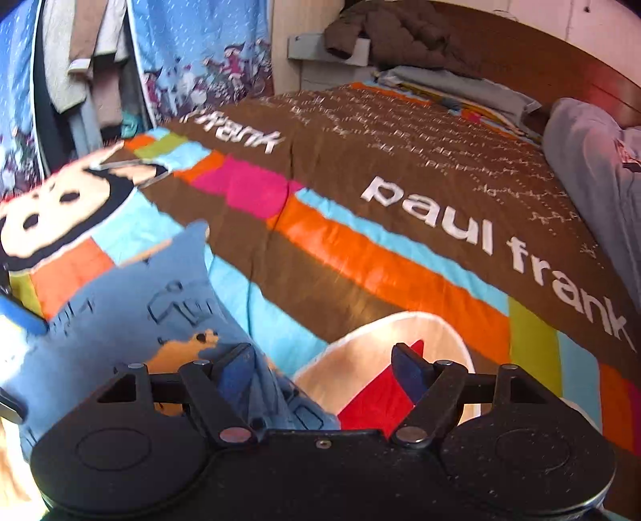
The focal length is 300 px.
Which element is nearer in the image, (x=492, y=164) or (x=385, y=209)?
(x=385, y=209)

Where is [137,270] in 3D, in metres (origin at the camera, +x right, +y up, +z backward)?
(-0.142, 0.005, -0.197)

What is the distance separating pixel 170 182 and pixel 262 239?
18.9 centimetres

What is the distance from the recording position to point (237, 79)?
92.4 cm

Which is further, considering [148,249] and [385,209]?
[385,209]

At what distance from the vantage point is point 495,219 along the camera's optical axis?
353 mm

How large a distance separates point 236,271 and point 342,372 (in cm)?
12.2

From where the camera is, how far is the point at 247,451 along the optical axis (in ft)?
0.169

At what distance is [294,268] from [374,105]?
2.354 ft

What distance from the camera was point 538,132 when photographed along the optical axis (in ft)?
3.028

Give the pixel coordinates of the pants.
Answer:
(140, 313)

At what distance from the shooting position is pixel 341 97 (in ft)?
2.478

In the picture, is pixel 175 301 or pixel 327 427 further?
pixel 175 301

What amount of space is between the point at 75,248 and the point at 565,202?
0.784 metres

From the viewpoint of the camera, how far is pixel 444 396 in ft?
0.232

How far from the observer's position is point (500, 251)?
302 millimetres

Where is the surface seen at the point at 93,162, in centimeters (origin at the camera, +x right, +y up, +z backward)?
(-38.1, 18.8, -35.8)

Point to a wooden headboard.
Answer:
(521, 52)

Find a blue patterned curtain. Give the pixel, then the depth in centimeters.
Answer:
[200, 48], 75.1 centimeters

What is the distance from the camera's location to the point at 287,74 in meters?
1.240
